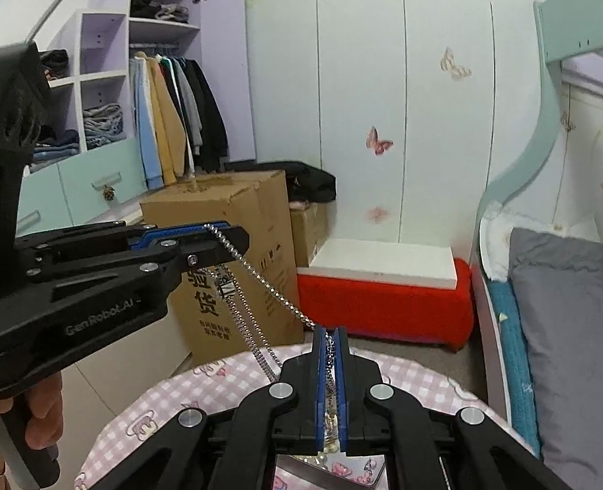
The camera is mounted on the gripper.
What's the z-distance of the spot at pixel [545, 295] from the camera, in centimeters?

Around 67.9cm.

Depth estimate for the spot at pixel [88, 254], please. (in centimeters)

Around 12.1cm.

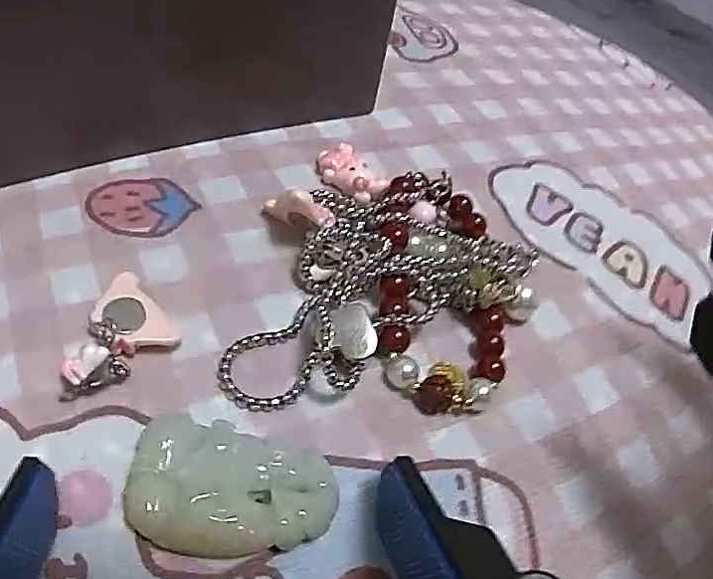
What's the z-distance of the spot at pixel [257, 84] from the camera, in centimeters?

Around 18.4cm.

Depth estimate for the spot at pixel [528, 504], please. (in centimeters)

Around 13.1cm.

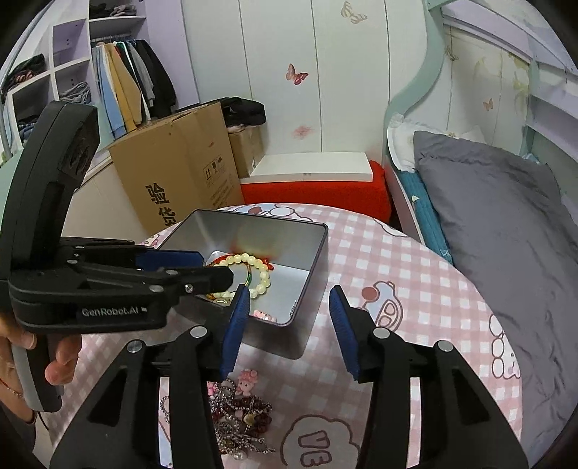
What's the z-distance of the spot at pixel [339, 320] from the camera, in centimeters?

Around 9.7cm.

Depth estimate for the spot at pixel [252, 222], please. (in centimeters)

Around 20.5cm.

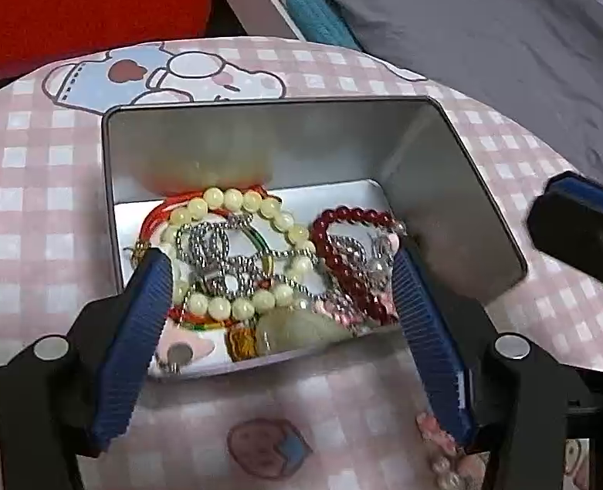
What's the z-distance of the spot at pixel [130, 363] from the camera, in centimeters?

Around 8.7cm.

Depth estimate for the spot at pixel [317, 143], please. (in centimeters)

Around 20.4cm.

